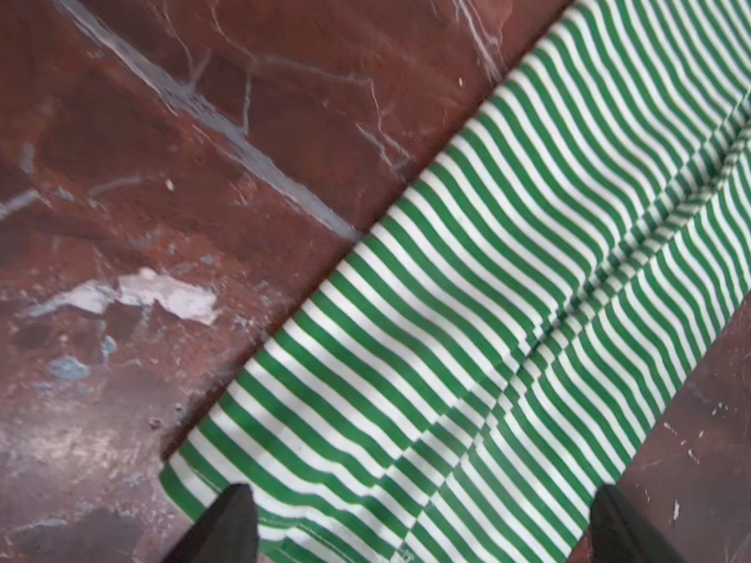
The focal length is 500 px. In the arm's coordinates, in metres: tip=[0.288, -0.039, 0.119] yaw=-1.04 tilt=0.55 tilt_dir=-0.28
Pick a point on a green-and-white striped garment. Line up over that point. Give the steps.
Green-and-white striped garment: at (464, 385)
Going straight down, the gripper lands at: (312, 347)
Offset right in the picture ≈ 0.061 m
Offset up in the picture ≈ -0.022 m
Picture right, in the arm's axes = (cos(yaw), sin(yaw)) = (cos(-1.04), sin(-1.04)) = (0.506, -0.862)
Picture up, in the arm's axes = (-sin(yaw), cos(yaw)) = (0.862, 0.506)
Move = offset right × picture right + offset up × picture up = 0.061 × (0.506, -0.862) + (-0.022) × (0.862, 0.506) = (0.012, -0.064) m
New position = tip + move = (0.288, -0.039) + (0.012, -0.064) = (0.300, -0.103) m
Distance to move = √(0.012² + (-0.064)²) = 0.065 m
Already lined up (within 0.02 m)? 0.065 ≥ 0.02, so no
